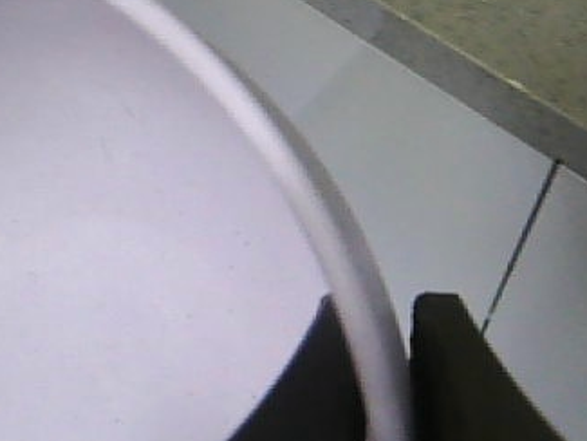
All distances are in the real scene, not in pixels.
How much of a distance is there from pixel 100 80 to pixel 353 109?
0.465m

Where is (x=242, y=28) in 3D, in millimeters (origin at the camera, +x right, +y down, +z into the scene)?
(-35, -133, 618)

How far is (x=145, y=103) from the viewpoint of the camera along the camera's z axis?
142 mm

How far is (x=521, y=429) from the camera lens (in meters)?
0.084

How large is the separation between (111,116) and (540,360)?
0.554 m

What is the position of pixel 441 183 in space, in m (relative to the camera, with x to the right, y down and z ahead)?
(0.099, -0.024, 0.594)

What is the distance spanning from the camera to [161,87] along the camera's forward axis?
137 millimetres

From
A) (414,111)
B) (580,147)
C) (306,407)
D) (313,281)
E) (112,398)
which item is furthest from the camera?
(414,111)

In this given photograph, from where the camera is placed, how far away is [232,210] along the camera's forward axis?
0.147 meters

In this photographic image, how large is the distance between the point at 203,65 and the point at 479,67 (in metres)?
0.408

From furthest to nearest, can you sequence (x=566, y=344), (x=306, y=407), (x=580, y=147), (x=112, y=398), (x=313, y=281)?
(x=566, y=344)
(x=580, y=147)
(x=112, y=398)
(x=313, y=281)
(x=306, y=407)

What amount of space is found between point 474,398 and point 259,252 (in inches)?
2.47

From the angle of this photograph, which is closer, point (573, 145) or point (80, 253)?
point (80, 253)

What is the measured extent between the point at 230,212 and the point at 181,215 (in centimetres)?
1.0

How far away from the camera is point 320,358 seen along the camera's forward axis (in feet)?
0.325

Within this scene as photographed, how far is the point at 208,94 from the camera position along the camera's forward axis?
132 millimetres

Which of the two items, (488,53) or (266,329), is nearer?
(266,329)

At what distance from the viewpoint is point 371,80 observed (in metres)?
0.554

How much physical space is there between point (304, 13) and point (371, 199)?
0.191 metres

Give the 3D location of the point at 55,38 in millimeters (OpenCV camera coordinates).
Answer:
(-35, -27, 135)

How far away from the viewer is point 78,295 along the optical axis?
16.6 cm

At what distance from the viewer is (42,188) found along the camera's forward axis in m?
0.161

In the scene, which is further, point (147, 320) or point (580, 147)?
point (580, 147)
